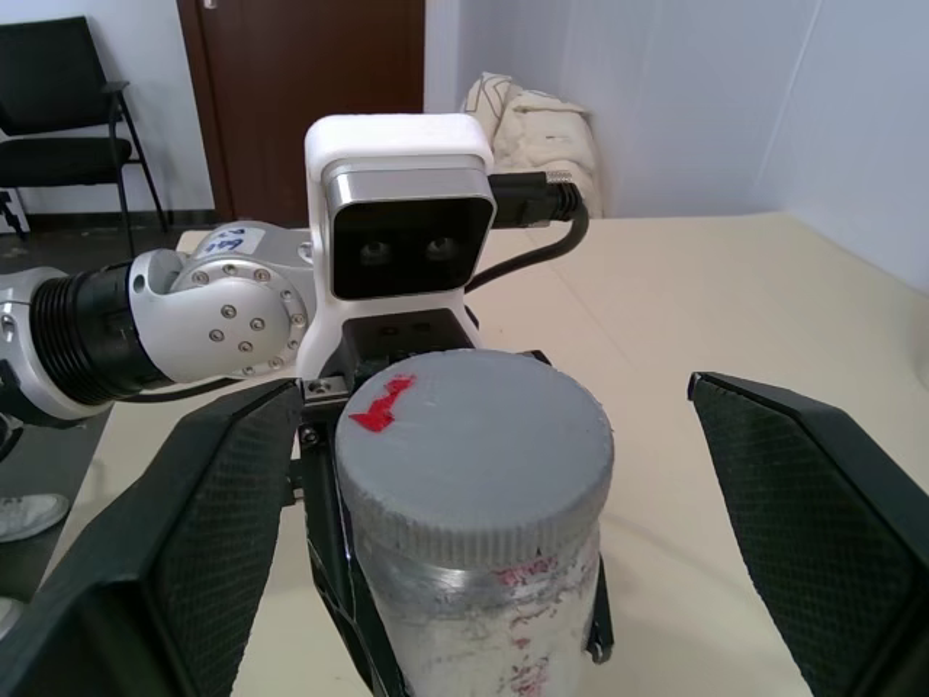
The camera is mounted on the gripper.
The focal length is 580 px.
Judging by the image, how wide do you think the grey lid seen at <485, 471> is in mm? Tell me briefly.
Approximately 42 millimeters.

